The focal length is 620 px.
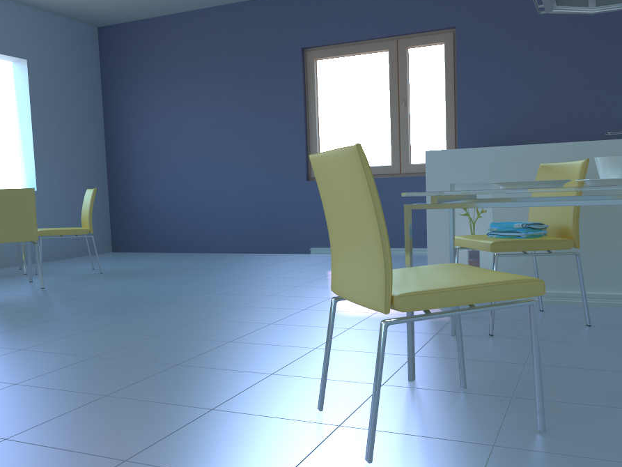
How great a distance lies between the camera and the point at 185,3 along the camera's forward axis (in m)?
6.19

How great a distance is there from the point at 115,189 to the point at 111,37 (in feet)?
5.44

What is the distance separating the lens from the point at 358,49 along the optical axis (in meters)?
5.74

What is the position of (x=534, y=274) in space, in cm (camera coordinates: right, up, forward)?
(106, -19, 289)

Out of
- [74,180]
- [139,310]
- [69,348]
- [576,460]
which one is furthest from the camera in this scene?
[74,180]

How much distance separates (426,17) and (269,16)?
5.12 feet

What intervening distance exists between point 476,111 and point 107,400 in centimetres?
427

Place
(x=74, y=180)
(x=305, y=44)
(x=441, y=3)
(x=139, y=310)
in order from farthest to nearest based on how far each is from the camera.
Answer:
(x=74, y=180), (x=305, y=44), (x=441, y=3), (x=139, y=310)

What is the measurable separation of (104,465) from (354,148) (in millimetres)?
906

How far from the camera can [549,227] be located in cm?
271

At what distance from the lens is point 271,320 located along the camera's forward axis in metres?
2.95

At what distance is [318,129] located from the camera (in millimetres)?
6011

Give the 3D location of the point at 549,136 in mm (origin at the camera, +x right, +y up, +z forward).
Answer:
(1962, 800, 5054)

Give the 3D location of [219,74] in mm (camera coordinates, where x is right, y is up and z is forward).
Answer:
(-925, 1607, 6332)

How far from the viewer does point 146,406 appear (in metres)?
1.79

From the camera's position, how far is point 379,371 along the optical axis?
134 centimetres

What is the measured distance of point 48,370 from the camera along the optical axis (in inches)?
87.6

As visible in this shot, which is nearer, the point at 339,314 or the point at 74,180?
the point at 339,314

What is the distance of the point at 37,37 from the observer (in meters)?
6.22

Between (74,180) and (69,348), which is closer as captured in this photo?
(69,348)

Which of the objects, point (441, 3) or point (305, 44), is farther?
point (305, 44)

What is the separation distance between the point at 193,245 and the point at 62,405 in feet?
15.9

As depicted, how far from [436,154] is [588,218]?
32.3 inches
